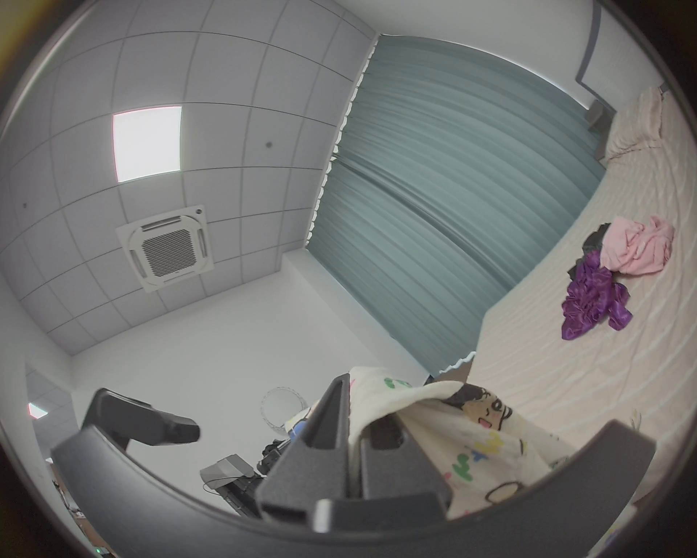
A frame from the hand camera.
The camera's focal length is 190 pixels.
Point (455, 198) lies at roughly 149 cm from the camera.
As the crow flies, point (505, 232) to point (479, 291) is 62 cm.
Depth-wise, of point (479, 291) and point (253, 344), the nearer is point (479, 291).
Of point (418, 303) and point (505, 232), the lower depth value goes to point (505, 232).
